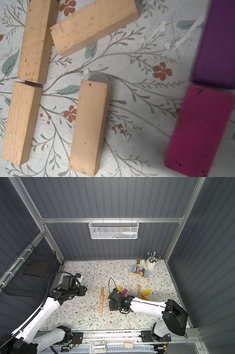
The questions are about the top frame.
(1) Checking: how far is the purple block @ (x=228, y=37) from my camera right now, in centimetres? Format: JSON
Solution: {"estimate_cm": 13.5}
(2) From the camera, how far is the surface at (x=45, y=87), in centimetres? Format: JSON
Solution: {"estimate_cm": 17.5}
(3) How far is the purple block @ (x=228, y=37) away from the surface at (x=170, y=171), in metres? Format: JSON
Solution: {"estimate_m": 0.100}
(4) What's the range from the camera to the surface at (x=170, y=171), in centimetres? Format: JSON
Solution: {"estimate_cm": 14.9}
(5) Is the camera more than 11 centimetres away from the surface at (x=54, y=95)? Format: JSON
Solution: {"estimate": true}
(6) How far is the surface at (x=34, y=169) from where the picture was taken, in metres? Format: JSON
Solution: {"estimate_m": 0.171}
